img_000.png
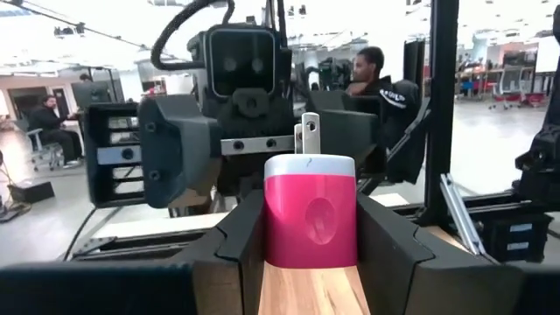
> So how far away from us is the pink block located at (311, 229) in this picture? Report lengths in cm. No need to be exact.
9cm
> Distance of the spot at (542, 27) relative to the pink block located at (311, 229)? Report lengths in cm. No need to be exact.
576cm
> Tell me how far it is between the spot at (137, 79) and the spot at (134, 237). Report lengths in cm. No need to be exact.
454cm
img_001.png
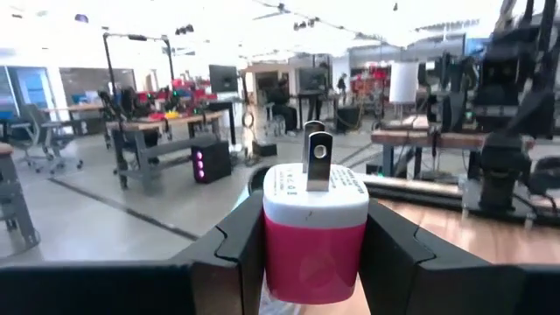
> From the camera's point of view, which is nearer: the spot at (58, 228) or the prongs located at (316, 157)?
the prongs located at (316, 157)
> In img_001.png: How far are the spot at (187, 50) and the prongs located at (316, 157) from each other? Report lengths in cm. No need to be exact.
549cm
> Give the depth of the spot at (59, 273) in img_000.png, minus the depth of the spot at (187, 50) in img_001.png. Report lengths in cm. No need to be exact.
-492cm
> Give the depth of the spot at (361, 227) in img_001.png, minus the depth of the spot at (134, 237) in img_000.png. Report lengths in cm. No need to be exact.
-56cm
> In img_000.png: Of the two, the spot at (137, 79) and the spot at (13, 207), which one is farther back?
the spot at (137, 79)
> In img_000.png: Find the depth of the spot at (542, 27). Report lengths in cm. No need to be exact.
403cm
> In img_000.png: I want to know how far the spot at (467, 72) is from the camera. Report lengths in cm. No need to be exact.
456cm
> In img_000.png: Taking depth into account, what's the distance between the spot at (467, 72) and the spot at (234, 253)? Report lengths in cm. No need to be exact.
561cm
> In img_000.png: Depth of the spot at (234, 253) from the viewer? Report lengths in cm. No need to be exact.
6cm
